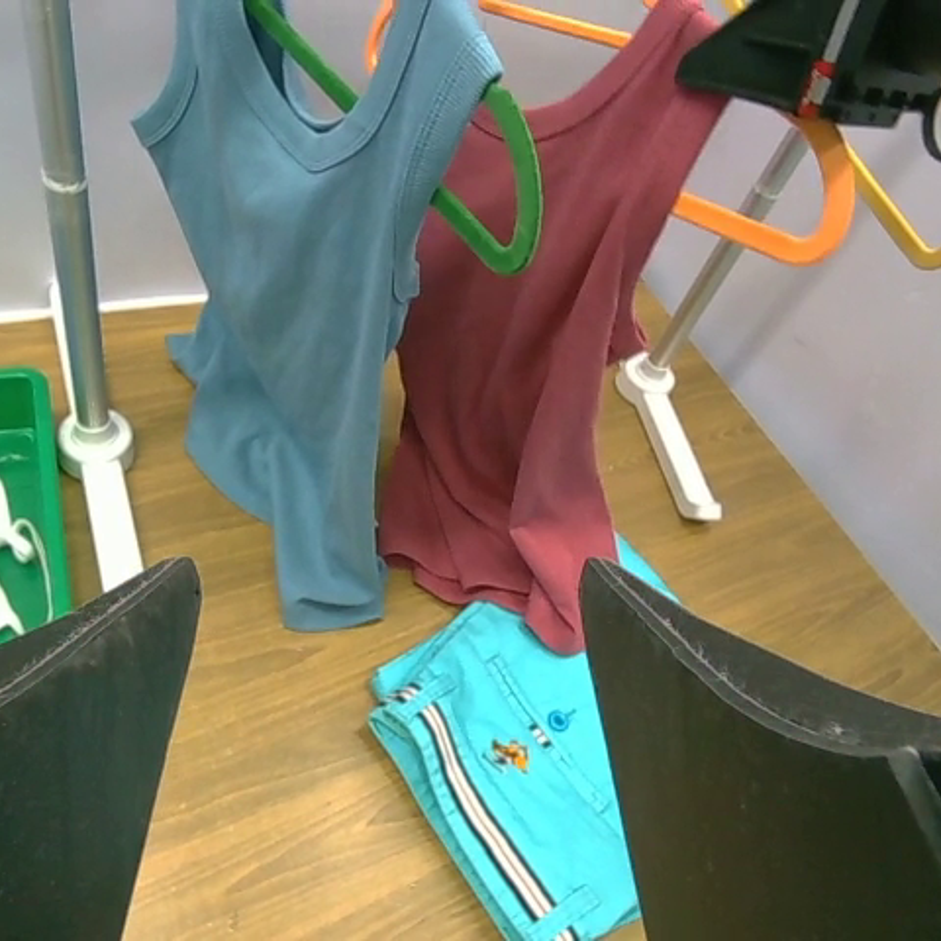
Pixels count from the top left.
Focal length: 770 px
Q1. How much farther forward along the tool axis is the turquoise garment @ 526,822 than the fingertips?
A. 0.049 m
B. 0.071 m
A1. B. 0.071 m

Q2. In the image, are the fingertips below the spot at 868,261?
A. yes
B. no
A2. A. yes

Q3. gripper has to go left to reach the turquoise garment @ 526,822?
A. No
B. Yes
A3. A. No

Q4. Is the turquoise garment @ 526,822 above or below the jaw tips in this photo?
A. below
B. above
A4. A. below

